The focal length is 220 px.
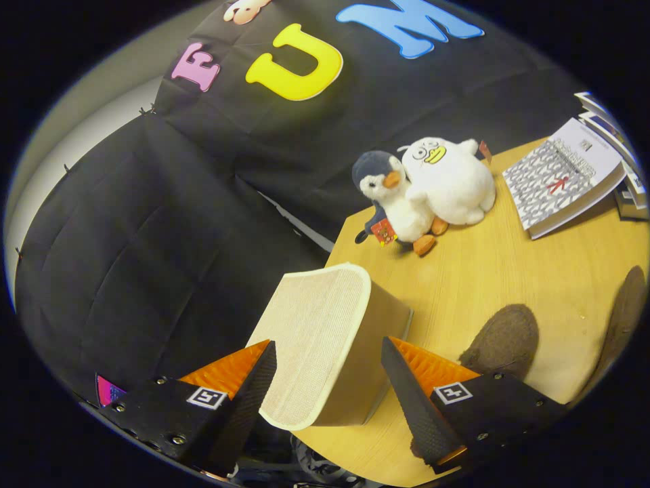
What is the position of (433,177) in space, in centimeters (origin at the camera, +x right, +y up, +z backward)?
(18.8, 13.4, -34.0)

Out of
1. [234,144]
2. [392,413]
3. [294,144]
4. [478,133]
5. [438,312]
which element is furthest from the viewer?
[234,144]

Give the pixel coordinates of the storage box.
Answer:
(321, 339)

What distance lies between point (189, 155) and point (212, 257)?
0.620 meters

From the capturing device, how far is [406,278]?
1.407ft

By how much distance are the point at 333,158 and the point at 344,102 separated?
0.805ft

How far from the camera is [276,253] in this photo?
102.2 centimetres

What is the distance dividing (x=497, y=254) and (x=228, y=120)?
3.452 feet

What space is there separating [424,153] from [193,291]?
0.947 m

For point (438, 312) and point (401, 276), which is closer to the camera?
point (438, 312)

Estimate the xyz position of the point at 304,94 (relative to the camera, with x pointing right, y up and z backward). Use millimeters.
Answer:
(-70, 566, -572)

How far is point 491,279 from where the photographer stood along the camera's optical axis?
0.268 meters

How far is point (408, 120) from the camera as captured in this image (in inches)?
20.55

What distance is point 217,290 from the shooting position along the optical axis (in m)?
0.845

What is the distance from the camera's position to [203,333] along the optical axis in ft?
2.479

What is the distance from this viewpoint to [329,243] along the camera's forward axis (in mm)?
1236

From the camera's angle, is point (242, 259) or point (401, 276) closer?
point (401, 276)

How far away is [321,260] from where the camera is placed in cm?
113.9
